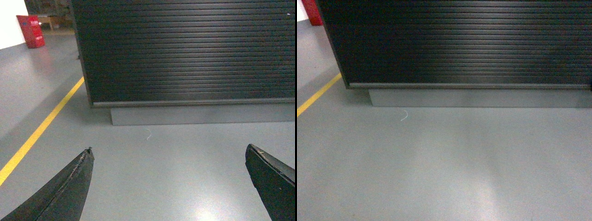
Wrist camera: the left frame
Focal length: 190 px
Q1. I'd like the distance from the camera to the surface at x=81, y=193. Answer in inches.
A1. The surface at x=81, y=193 sits about 3.4 in away.

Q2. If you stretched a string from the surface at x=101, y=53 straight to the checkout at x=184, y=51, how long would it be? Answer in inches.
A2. About 14.9 in, straight-line.

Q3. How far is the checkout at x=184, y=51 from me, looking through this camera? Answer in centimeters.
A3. That's 84.4 cm.

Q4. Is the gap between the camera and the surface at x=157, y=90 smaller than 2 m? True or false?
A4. true

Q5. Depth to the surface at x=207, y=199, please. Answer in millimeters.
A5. Its depth is about 687 mm.

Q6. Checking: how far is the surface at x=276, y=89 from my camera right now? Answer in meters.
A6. 1.023 m.

